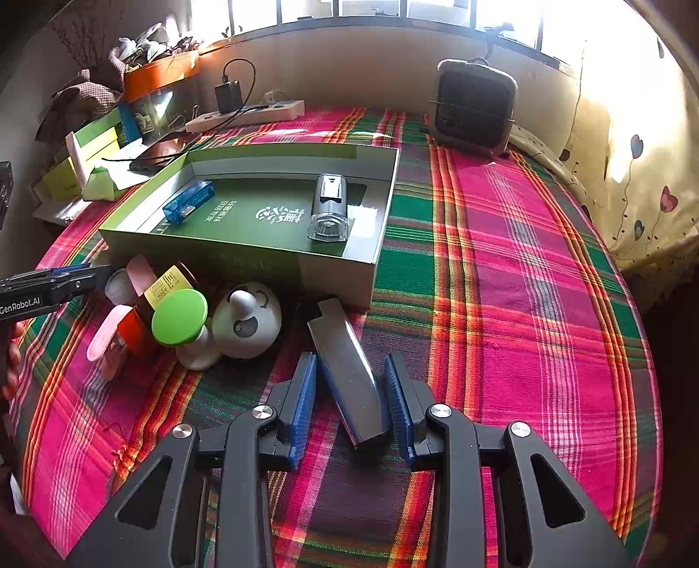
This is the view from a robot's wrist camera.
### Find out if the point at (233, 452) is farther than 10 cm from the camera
No

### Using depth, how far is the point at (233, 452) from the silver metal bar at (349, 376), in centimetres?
6.4 cm

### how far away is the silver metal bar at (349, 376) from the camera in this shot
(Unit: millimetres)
113 mm

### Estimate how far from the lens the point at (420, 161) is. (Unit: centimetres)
28.0 cm

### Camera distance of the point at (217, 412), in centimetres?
11.2 cm

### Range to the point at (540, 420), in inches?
4.1 in

